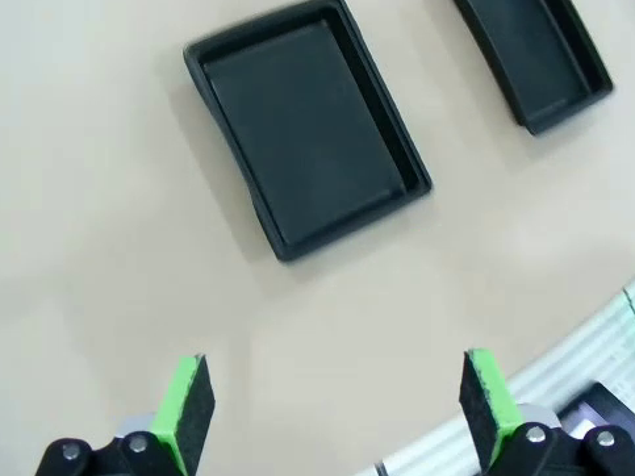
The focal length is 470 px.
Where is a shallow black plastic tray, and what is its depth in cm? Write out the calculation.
Location: (291, 86)
Endpoints: (258, 18), (357, 226)
Span in the image = sqrt((357 - 258)^2 + (226 - 18)^2) = 230 px
Physical span: about 18.3 cm
Distance from the camera = focal length * physical span / span in the image = 470 * 18.3 / 230 = 37.4 cm
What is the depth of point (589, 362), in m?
0.612
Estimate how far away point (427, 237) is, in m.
0.409
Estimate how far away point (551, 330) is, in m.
0.439
